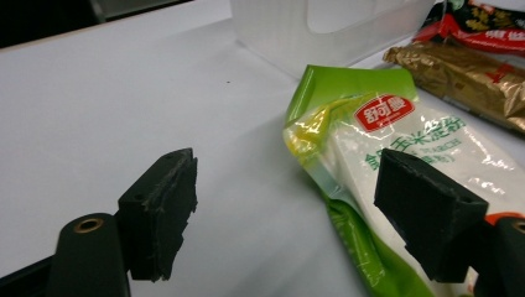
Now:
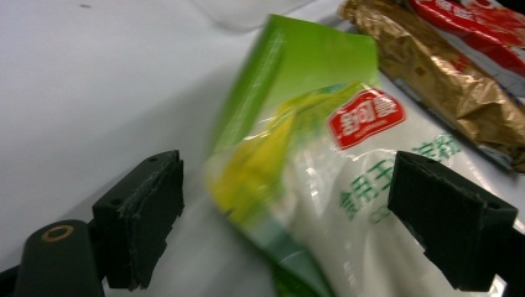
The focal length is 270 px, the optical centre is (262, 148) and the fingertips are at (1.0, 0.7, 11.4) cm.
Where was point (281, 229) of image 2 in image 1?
[329, 174]
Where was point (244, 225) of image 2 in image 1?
[305, 168]
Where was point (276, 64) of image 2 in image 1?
[312, 86]
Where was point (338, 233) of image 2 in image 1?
[364, 179]
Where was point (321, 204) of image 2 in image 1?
[351, 162]
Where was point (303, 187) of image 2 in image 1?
[340, 151]
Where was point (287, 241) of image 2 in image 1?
[334, 183]
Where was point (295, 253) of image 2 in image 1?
[339, 190]
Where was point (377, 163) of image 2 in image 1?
[395, 139]
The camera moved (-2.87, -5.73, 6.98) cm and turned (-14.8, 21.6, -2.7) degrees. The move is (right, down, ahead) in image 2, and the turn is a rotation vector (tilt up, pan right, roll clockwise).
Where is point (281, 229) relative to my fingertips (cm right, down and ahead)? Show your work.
Same point in image 1: (329, 174)
Lens distortion: small
With the camera's turn undone = (329, 174) rotated by (14.8, -21.6, 2.7) degrees = (226, 104)
Parallax in y = 104 - 229 = -125 px
Pixels from centre = 104 - 148 = -44 px
Depth = (focal length * move down - pixels from centre * move ahead) / parallax = (270 * (-5.73) - (-44) * 6.98) / (-125) = (-1547.1 - (-307.12)) / (-125) = -1239.98 / (-125) = 9.9 cm
Right of the camera = (x - centre x) * depth / focal length = (281 - 262) * 9.9 / 270 = 0.7 cm
Down from the camera = (y - centre y) * depth / focal length = (229 - 148) * 9.9 / 270 = 3.0 cm
From the fingertips = (right, down, depth) - fingertips = (0.7, 3.0, 9.9) - (1.0, 0.7, 11.4) = (-0.3, 2.3, -1.5) cm
Between the fingers? maybe
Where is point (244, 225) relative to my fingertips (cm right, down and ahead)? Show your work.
Same point in image 1: (305, 168)
Lens distortion: small
With the camera's turn undone = (305, 168) rotated by (14.8, -21.6, 2.7) degrees = (202, 96)
Parallax in y = 96 - 225 = -129 px
Pixels from centre = 96 - 148 = -52 px
Depth = (focal length * move down - pixels from centre * move ahead) / parallax = (270 * (-5.73) - (-52) * 6.98) / (-129) = (-1547.1 - (-362.96)) / (-129) = -1184.14 / (-129) = 9.2 cm
Right of the camera = (x - centre x) * depth / focal length = (244 - 262) * 9.2 / 270 = -0.6 cm
Down from the camera = (y - centre y) * depth / focal length = (225 - 148) * 9.2 / 270 = 2.6 cm
From the fingertips = (right, down, depth) - fingertips = (-0.6, 2.6, 9.2) - (1.0, 0.7, 11.4) = (-1.6, 1.9, -2.2) cm
Between the fingers? maybe
